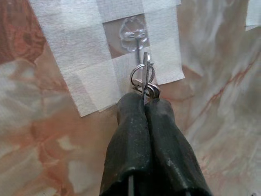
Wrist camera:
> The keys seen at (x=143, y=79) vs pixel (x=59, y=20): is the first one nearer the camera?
nope
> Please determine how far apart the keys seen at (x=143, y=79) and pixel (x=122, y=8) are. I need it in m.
I get 0.049 m.
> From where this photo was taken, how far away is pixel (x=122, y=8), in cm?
I'd estimate 10.8 cm.
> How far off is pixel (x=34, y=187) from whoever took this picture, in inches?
Roughly 4.5 in from the viewpoint.
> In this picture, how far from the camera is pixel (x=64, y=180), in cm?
12.6 cm, roughly.
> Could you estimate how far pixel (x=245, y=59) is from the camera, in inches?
It's 8.9 in away.
